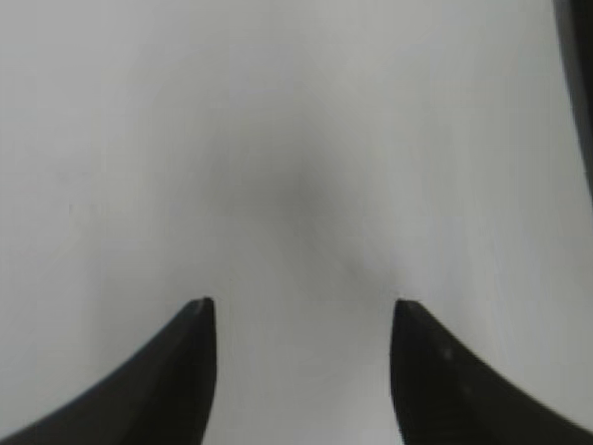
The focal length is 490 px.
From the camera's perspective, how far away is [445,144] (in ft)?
0.657

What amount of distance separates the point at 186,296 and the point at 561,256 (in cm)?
14.9

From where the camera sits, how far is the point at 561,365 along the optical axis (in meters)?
0.195

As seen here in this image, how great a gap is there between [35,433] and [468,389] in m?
0.064

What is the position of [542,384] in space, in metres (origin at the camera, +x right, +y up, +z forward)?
(0.095, -0.063, 0.196)

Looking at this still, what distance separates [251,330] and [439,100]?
12.1 cm

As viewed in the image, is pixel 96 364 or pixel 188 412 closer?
pixel 188 412

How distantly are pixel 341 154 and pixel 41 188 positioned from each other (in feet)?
0.402

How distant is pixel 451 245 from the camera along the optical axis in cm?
19.8

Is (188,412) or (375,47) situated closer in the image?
(188,412)

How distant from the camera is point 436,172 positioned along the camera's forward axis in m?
0.200

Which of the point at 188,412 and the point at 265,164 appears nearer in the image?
the point at 188,412

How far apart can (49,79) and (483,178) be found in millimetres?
182

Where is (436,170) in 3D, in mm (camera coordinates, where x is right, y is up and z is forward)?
(57, 21, 200)

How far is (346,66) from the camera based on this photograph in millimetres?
203

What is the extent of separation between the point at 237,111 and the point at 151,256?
69 millimetres

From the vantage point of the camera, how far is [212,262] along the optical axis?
202mm

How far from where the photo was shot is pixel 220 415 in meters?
0.200

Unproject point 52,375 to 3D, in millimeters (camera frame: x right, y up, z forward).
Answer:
(-98, -61, 201)

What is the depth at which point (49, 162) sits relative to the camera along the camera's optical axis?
201 millimetres

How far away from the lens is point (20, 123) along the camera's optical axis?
20.0cm
